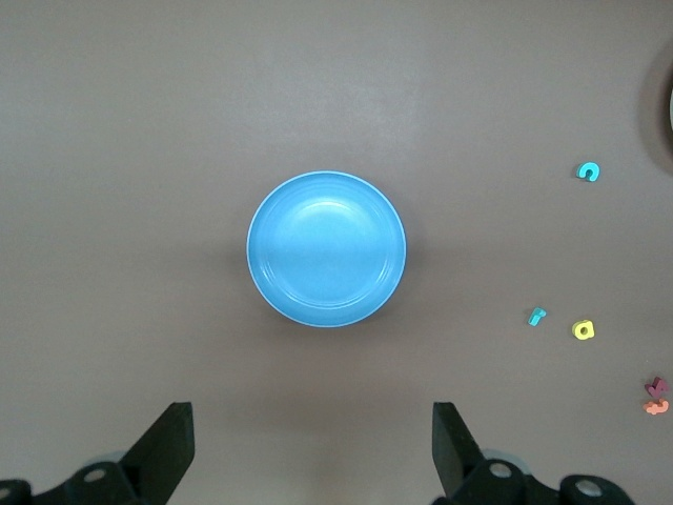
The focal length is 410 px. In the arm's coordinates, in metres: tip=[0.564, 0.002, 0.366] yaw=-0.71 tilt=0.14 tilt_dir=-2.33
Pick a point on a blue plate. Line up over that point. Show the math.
Blue plate: at (326, 249)
Going straight down, the gripper lands at: (333, 239)
Gap right in the picture ≈ -0.010 m
Gap up in the picture ≈ -0.013 m
Picture right, in the arm's axes = (cos(yaw), sin(yaw)) = (cos(-0.71), sin(-0.71)) = (0.758, -0.652)
Picture up, in the arm's axes = (-sin(yaw), cos(yaw)) = (0.652, 0.758)
Move = gap right * picture right + gap up * picture up = -0.010 * (0.758, -0.652) + (-0.013) * (0.652, 0.758) = (-0.016, -0.003) m
New position = tip + move = (0.564, 0.002) + (-0.016, -0.003) = (0.548, -0.001) m
Length of the move = sqrt((-0.016)^2 + (-0.003)^2) = 0.016 m
Lined up to begin with (within 0.02 m)? 0.016 < 0.02, so yes
